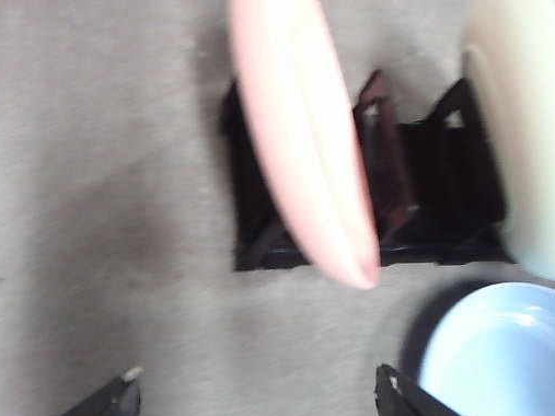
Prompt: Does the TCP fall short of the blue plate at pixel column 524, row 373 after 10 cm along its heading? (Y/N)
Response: Y.

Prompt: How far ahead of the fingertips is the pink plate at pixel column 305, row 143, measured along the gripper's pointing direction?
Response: Along the tool axis, the pink plate at pixel column 305, row 143 sits beyond the tool tip by 10.4 cm.

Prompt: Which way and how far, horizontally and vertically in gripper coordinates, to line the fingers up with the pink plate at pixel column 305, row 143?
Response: In the gripper's frame, pointing the fingers straight at the pink plate at pixel column 305, row 143 calls for a shift of 1.8 cm to the right and 4.5 cm up.

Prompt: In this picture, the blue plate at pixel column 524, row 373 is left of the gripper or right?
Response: To grasp the blue plate at pixel column 524, row 373, the jaws have to slide right.

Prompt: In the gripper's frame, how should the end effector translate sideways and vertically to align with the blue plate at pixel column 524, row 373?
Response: The alignment correction needed for the blue plate at pixel column 524, row 373 in gripper coordinates is 19.2 cm to the right and 13.1 cm down.

